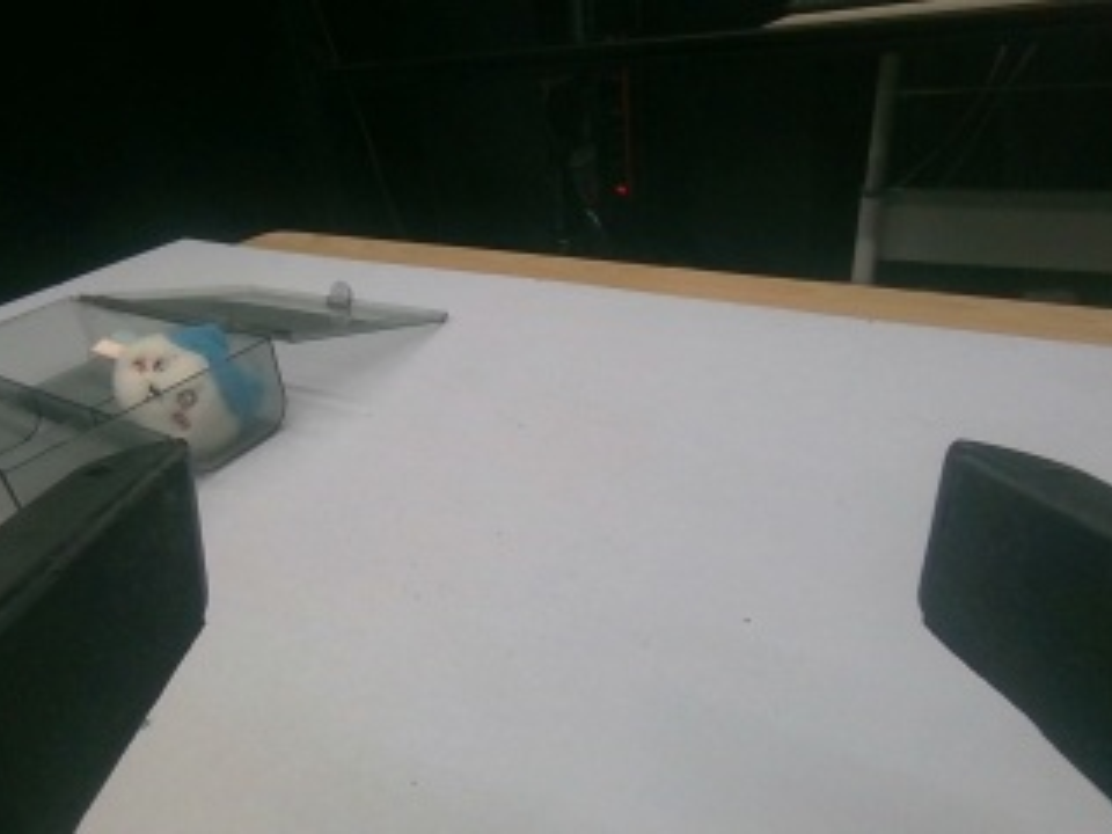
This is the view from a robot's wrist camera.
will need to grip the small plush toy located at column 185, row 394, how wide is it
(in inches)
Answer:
2.5 in
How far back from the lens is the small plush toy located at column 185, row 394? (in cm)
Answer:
30.9 cm
